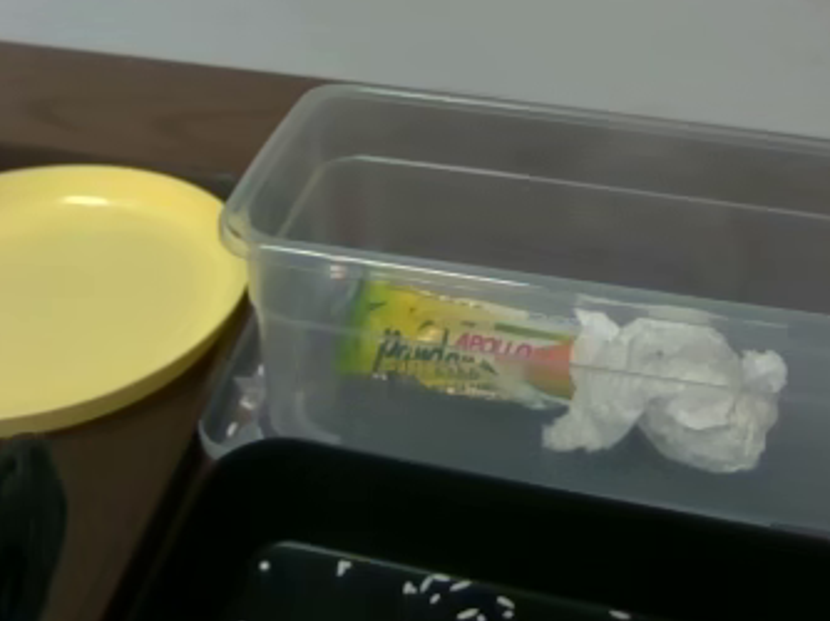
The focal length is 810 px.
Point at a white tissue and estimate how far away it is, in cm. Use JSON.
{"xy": [662, 381], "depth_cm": 26.0}
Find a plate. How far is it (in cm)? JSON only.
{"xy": [33, 294], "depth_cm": 36.7}
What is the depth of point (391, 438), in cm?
29.5
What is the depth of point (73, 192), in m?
0.426
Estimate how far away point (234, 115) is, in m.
0.556
